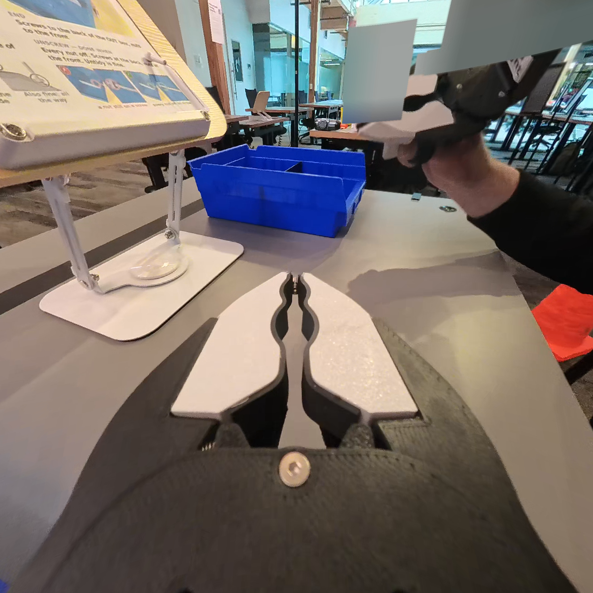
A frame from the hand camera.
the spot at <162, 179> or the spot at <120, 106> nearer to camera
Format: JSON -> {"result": "spot at <120, 106>"}
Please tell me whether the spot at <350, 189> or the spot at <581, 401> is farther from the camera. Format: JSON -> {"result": "spot at <581, 401>"}
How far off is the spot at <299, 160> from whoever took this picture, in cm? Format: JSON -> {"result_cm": 56.4}
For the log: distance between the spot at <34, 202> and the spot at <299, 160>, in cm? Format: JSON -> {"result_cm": 364.5}
